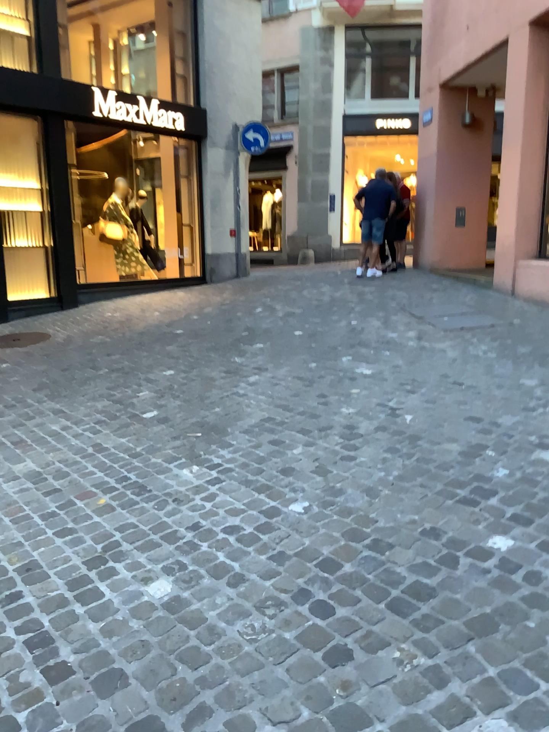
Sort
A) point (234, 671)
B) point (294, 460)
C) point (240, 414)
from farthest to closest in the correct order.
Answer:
point (240, 414) → point (294, 460) → point (234, 671)

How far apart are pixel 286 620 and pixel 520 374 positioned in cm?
294

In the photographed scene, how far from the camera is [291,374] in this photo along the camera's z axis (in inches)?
189

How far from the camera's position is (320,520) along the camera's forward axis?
2.54m

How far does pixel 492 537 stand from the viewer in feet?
7.50

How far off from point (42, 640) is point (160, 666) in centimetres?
42

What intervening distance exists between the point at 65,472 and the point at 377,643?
6.81 ft

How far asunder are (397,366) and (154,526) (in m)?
2.69

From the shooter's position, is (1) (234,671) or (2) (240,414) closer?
(1) (234,671)

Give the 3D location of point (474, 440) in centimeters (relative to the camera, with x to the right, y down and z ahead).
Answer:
(106, 43, 320)

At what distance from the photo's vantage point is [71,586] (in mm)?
2205

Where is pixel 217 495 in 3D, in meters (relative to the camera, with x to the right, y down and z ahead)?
(-0.26, 0.64, 2.86)

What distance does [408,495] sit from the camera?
2684 mm

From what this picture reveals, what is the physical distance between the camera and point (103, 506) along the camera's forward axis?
2834mm

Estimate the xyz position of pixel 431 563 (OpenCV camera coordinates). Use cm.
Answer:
(56, 73, 216)

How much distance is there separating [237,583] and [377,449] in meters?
1.30

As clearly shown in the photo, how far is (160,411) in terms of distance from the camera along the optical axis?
4.19m

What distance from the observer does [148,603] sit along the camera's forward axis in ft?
6.78

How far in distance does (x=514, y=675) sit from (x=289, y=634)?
64 centimetres

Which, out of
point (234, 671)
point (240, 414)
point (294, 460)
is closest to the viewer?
point (234, 671)

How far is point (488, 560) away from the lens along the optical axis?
2.15 meters
